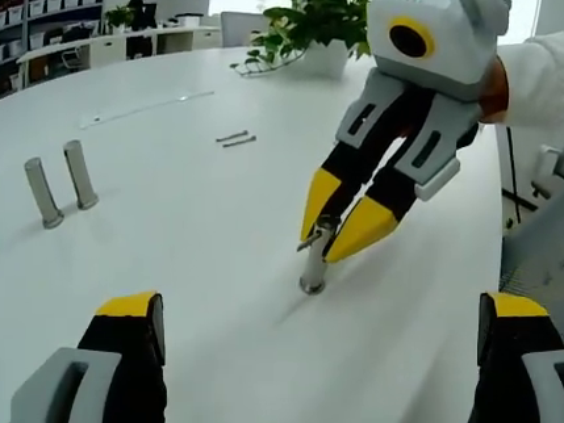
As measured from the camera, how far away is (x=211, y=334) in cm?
16.3

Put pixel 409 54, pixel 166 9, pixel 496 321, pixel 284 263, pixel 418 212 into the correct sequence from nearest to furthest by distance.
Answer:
pixel 496 321 → pixel 409 54 → pixel 284 263 → pixel 418 212 → pixel 166 9

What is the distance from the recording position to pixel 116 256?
19.7 cm

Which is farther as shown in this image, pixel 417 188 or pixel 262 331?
pixel 262 331

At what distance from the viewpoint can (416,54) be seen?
119 millimetres

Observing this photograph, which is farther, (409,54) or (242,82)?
(242,82)

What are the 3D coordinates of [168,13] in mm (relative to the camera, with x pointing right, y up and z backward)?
(-2303, 3593, -3984)

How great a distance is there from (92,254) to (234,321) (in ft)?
0.43

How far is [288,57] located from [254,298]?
29.79 inches

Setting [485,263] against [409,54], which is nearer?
[409,54]

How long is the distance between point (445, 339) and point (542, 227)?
179 mm

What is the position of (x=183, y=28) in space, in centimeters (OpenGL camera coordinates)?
(-120.9, 202.3, -254.3)

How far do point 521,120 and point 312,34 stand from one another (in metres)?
0.68

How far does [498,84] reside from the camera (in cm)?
13.3

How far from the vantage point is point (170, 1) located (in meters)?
3.84

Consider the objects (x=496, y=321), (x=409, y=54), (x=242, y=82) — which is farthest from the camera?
(x=242, y=82)

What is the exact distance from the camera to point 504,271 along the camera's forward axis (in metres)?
0.23

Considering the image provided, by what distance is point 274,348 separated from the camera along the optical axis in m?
0.16

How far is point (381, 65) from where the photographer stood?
0.15 meters

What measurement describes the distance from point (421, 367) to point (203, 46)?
3313 millimetres

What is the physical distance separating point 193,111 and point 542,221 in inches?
21.09

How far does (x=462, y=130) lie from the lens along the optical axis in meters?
0.13

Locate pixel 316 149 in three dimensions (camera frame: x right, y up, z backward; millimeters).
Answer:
(47, 86, -376)
